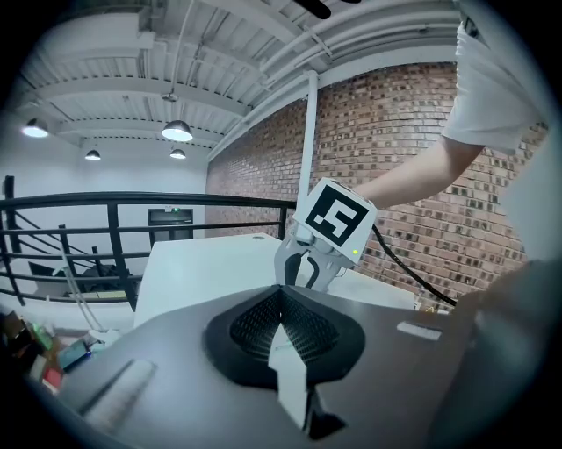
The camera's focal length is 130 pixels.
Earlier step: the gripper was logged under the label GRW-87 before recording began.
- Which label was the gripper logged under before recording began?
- The gripper was logged under the label GRW-87.
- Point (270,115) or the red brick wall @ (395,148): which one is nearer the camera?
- That would be the red brick wall @ (395,148).
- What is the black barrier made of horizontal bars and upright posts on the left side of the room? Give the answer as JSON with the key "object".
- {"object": "railing"}
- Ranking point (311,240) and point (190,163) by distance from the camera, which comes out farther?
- Point (190,163) is the farther one.
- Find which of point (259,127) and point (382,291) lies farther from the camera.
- Point (259,127) is deeper.
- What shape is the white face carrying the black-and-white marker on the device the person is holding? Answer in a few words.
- Roughly square
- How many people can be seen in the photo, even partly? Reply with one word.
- One
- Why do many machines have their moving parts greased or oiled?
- Lubrication reduces friction and wear between the moving parts.
